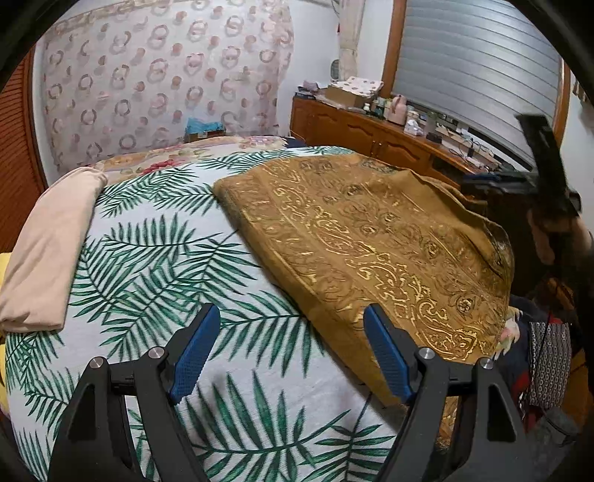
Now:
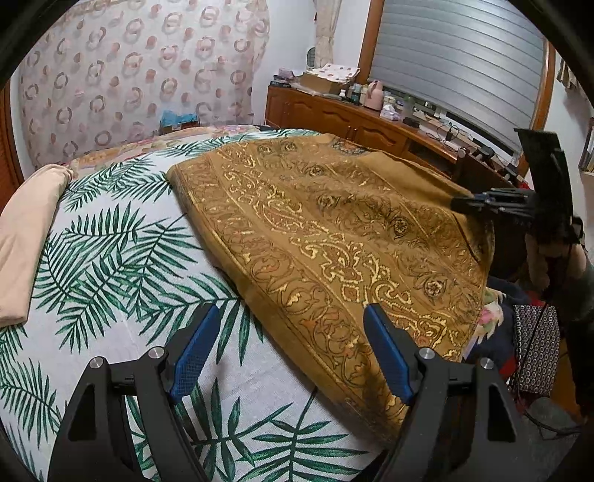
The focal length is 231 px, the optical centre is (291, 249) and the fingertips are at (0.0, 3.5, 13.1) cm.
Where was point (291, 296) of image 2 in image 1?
[356, 314]
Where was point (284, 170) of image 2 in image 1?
[325, 189]
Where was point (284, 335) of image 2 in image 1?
[347, 349]
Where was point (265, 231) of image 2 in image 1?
[322, 252]
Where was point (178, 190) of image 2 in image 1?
[228, 206]
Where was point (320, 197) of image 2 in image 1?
[362, 218]
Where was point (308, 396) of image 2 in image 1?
[364, 402]
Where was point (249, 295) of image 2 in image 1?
[314, 313]
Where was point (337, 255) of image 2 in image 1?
[386, 277]
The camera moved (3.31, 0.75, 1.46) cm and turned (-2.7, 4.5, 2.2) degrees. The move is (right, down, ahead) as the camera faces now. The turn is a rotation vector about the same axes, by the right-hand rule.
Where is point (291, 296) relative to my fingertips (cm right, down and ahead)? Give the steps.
Same point in image 1: (356, 314)
Lens distortion: too large to triangulate
Depth ≈ 13.8 cm
Right of the camera = (x - centre x) * depth / focal length = (291 - 291) * 13.8 / 231 = 0.0 cm
Down from the camera = (y - centre y) * depth / focal length = (296 - 249) * 13.8 / 231 = 2.8 cm
From the fingertips = (right, down, depth) - fingertips = (0.0, 2.8, 13.8) - (0.0, 3.5, 13.1) = (0.0, -0.7, 0.7) cm
Between the fingers? maybe
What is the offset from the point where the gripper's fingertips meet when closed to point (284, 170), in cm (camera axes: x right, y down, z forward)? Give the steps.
Same point in image 1: (325, 189)
Lens distortion: too large to triangulate
Depth ≈ 28.5 cm
Right of the camera ≈ -0.9 cm
Down from the camera ≈ -10.3 cm
From the fingertips = (right, down, depth) - fingertips = (-0.9, -10.3, 28.5) - (0.0, 3.5, 13.1) = (-0.9, -13.8, 15.4) cm
Between the fingers? no
